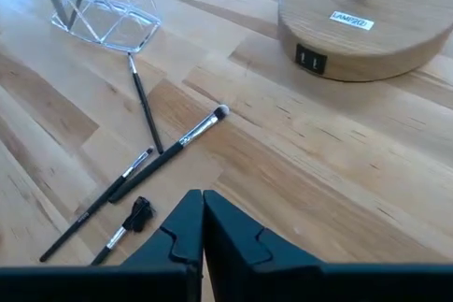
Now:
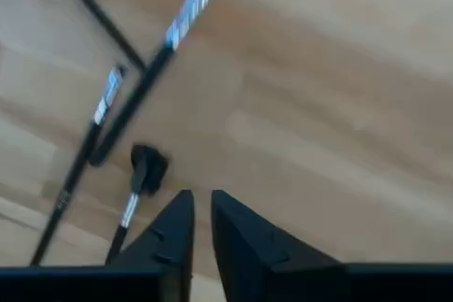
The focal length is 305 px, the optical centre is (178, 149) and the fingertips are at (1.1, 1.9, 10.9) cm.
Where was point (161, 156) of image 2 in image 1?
[150, 207]
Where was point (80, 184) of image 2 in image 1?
[97, 212]
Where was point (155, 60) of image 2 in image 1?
[170, 148]
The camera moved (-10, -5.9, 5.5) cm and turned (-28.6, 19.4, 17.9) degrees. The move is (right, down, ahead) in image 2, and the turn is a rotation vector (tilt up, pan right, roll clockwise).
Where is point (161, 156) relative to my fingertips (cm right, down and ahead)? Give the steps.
In image 1: (150, 207)
Lens distortion: small
Corrected for the turn = (150, 207) rotated by (28.6, -19.4, -17.9) degrees = (32, 75)
Parallax in x = 32 - 161 = -129 px
Pixels from centre = 32 - 178 = -146 px
Depth = (focal length × move right - pixels from centre × move ahead) / parallax = (305 × (-10) - (-146) × 5.5) / (-129) = (-3050 - (-803)) / (-129) = -2247 / (-129) = 17.4 cm
Right of the camera = (x - centre x) × depth / focal length = (161 - 178) × 17.4 / 305 = -1.0 cm
Down from the camera = (y - centre y) × depth / focal length = (156 - 149) × 17.4 / 305 = 0.4 cm
Offset = (right, down, depth) - fingertips = (-1.0, 0.4, 17.4) - (1.1, 1.9, 10.9) = (-2.1, -1.5, 6.5) cm
If I closed now, would that point be between the fingertips? no
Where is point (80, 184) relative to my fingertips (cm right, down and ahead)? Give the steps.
In image 1: (97, 212)
Lens distortion: small
Corrected for the turn = (97, 212) rotated by (28.6, -19.4, -17.9) degrees = (-27, 100)
Parallax in x = -27 - 80 = -107 px
Pixels from centre = -27 - 178 = -205 px
Depth = (focal length × move right - pixels from centre × move ahead) / parallax = (305 × (-10) - (-205) × 5.5) / (-107) = (-3050 - (-1127.5)) / (-107) = -1922.5 / (-107) = 18.0 cm
Right of the camera = (x - centre x) × depth / focal length = (80 - 178) × 18.0 / 305 = -5.8 cm
Down from the camera = (y - centre y) × depth / focal length = (184 - 149) × 18.0 / 305 = 2.1 cm
Offset = (right, down, depth) - fingertips = (-5.8, 2.1, 18.0) - (1.1, 1.9, 10.9) = (-6.9, 0.2, 7.1) cm
If I closed now, would that point be between the fingertips? no
